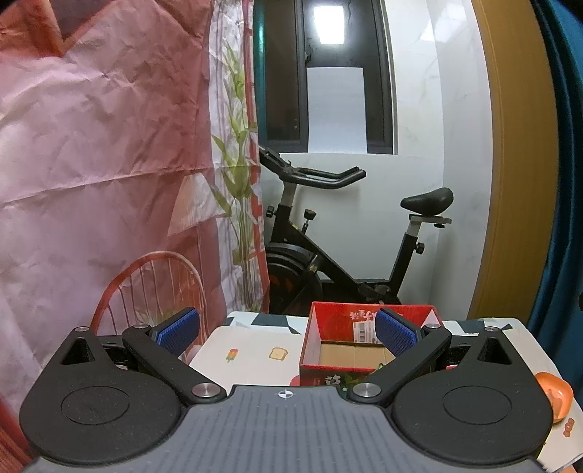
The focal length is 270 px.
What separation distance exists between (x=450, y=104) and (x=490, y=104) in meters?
0.441

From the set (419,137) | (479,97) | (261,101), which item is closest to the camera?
(479,97)

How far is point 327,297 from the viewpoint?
1.304 meters

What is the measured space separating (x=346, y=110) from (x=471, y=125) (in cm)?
74.3

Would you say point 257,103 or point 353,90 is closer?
point 353,90

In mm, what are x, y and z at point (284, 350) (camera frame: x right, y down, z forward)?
(-7, 269, 657)

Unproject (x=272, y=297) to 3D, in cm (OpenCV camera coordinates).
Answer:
(-7.1, 25.9, 131.3)

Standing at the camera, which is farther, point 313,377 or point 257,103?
point 257,103

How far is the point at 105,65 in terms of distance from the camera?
0.271m

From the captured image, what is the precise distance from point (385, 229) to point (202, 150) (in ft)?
3.589

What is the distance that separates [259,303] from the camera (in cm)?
106.8

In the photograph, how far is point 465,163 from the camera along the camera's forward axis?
38.54 inches

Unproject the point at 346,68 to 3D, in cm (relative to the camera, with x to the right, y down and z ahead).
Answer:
(34.9, -103.7, 132.4)

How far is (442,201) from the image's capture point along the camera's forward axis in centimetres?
96.2

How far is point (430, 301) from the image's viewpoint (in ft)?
4.689

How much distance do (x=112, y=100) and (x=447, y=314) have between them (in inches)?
57.10

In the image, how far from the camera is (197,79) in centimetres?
54.6

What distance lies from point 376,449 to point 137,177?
480 millimetres

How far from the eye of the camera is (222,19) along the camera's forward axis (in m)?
0.605

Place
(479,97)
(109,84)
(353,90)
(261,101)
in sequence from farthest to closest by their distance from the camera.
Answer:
(261,101), (353,90), (479,97), (109,84)

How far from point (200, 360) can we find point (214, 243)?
31.3 cm

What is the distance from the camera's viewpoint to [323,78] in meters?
1.373

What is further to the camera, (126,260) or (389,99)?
(389,99)
